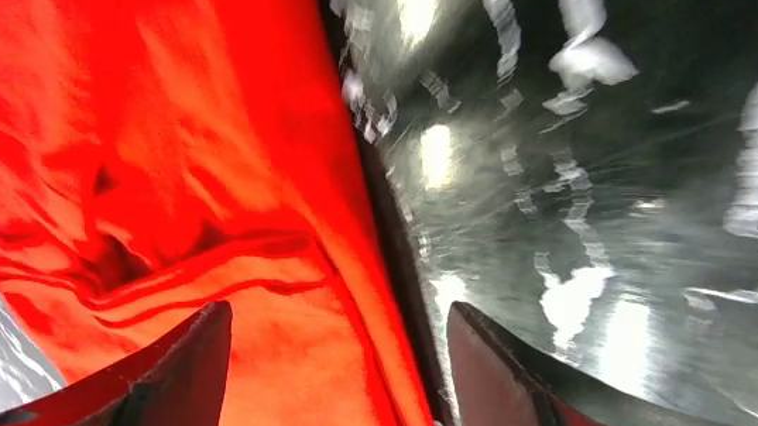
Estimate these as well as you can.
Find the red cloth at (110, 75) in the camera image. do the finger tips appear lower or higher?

lower

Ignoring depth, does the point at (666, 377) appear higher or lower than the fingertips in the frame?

lower

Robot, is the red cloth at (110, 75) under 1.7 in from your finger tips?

no

